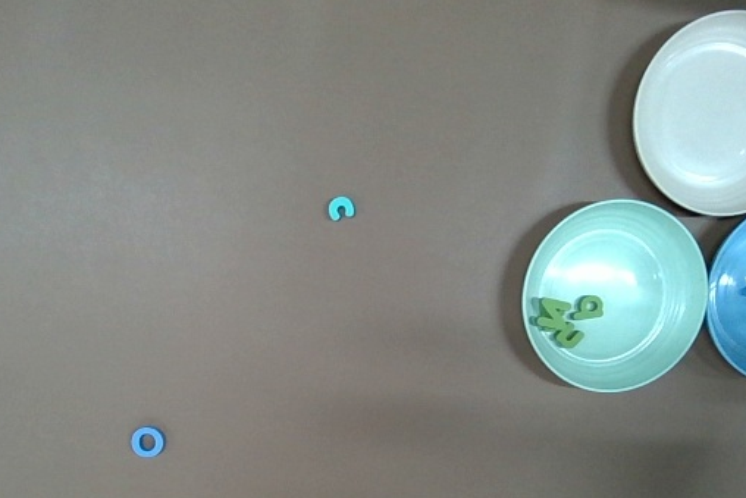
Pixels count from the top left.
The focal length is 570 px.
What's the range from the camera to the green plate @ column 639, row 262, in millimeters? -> 598
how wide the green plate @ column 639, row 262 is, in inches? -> 7.6
